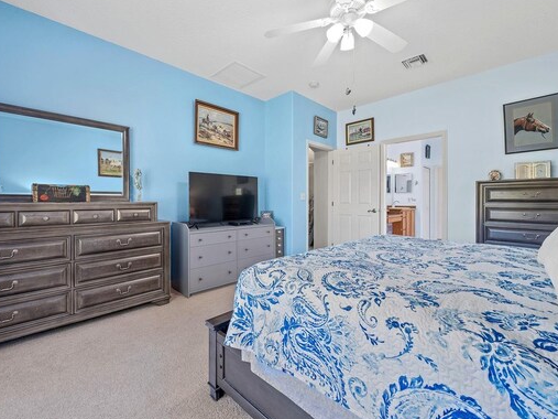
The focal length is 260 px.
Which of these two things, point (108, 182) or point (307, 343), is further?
point (108, 182)

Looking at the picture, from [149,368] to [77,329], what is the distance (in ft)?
3.17

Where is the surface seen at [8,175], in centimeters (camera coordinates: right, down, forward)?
(-239, -30, 199)

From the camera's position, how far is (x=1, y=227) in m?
1.69

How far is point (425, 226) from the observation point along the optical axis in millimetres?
6635

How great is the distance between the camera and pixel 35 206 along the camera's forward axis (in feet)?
6.05

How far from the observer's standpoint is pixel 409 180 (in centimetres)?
670

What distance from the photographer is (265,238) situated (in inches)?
148

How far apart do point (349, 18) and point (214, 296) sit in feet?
9.87

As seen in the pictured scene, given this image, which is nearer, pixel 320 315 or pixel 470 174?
pixel 320 315

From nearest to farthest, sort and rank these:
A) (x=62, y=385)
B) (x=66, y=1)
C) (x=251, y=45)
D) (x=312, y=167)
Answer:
(x=62, y=385) < (x=66, y=1) < (x=251, y=45) < (x=312, y=167)

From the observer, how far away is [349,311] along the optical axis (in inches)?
37.5

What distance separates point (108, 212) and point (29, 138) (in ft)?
3.18

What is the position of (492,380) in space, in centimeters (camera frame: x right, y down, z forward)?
(51, 42, 68)

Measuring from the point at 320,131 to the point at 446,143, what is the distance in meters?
1.89

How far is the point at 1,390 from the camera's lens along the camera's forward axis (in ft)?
4.40

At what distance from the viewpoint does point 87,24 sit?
7.65 feet

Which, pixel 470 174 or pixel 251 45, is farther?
pixel 470 174

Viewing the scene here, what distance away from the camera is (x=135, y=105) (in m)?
2.84

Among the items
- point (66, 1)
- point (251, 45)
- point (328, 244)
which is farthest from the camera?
point (328, 244)

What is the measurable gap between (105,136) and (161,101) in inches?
33.3

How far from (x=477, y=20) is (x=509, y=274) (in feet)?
8.50

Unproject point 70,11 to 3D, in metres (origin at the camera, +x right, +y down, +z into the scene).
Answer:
(-1.93, -1.83, 2.16)
